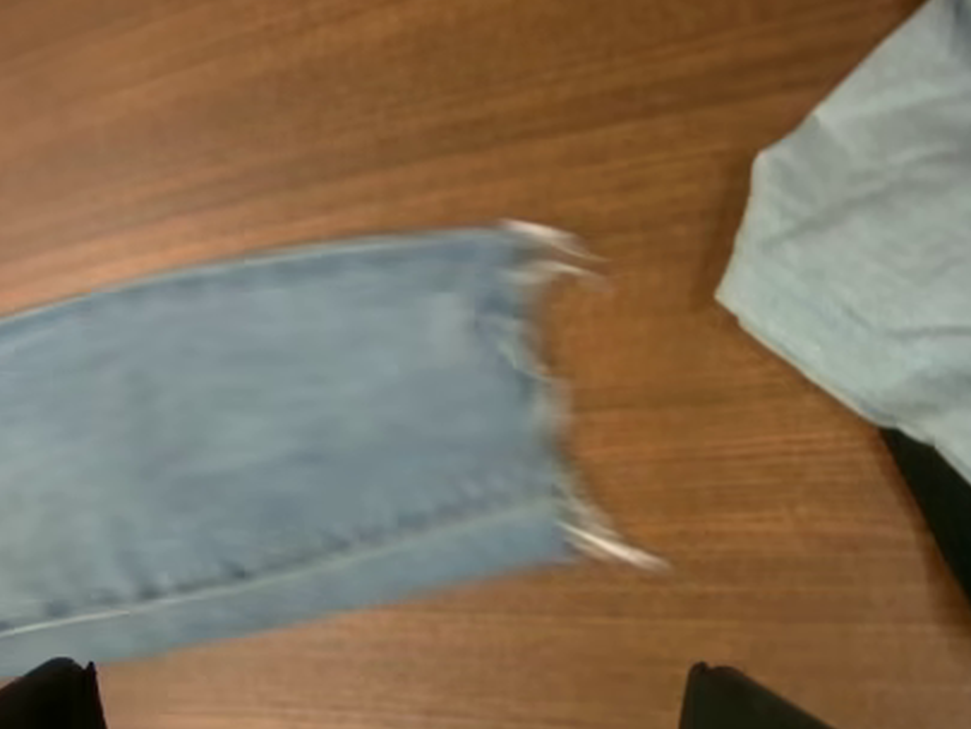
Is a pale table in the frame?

no

Is the target, the pale grey garment near [938, 250], left or right of where the fingers are?

For the pale grey garment near [938, 250], it's right.

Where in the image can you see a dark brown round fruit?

This photo doesn't show any dark brown round fruit.

